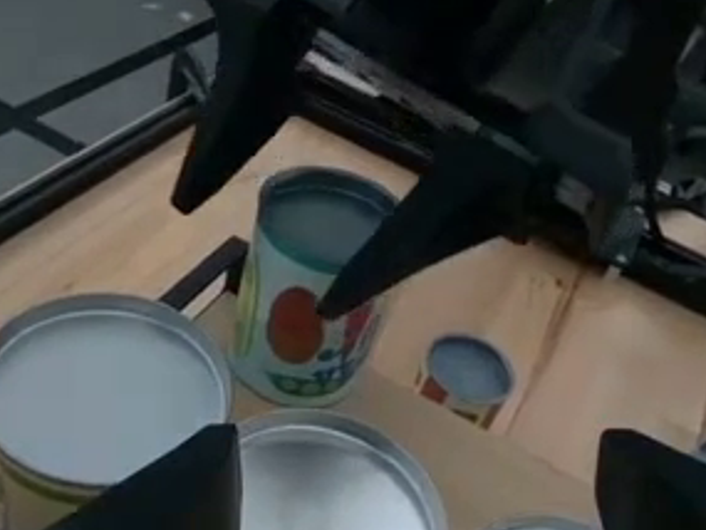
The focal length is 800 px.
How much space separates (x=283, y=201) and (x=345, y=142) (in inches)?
21.23

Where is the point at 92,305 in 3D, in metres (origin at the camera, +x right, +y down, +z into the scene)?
(-0.071, 0.011, 0.218)

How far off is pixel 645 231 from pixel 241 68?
0.616 meters

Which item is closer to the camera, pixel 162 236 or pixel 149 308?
pixel 149 308

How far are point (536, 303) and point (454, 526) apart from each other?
1.314 feet

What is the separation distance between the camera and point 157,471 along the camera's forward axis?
0.087 meters

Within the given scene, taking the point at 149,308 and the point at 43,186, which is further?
the point at 43,186

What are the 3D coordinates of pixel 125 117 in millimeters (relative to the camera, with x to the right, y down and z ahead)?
(-688, -440, 2467)

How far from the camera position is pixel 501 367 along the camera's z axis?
1.799 ft

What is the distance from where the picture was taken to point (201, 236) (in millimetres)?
666

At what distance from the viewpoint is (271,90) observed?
0.303 metres

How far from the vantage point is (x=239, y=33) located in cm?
29.0

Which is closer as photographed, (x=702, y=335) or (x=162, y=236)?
(x=162, y=236)

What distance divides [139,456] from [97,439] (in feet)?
0.036

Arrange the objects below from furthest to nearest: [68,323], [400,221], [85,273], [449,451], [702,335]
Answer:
[702,335] > [85,273] > [449,451] > [400,221] > [68,323]

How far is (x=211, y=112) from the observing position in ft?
0.971

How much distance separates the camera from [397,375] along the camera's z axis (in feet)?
1.963

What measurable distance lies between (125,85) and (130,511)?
2.692 m

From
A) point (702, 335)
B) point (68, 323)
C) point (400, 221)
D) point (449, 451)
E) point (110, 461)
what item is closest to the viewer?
point (110, 461)

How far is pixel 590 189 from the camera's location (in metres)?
0.248

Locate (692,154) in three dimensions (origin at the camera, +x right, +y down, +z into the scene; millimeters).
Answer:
(1221, -393, 2912)

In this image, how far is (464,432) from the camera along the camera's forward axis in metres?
0.376

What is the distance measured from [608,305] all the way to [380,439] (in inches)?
22.89
